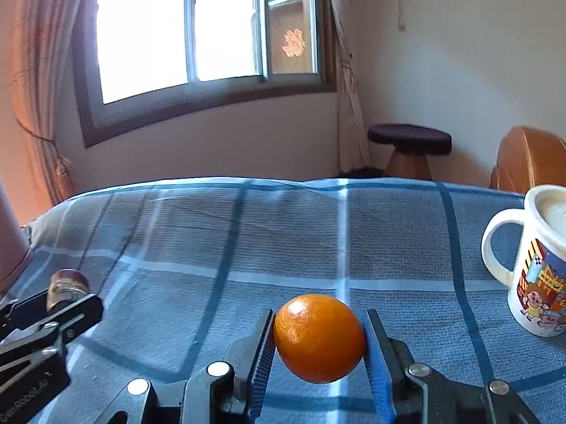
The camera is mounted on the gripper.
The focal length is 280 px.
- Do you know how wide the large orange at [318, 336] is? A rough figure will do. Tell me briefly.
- The large orange at [318, 336] measures 33 mm across.
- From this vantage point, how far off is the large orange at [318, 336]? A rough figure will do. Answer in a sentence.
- The image puts the large orange at [318, 336] at a depth of 97 mm.
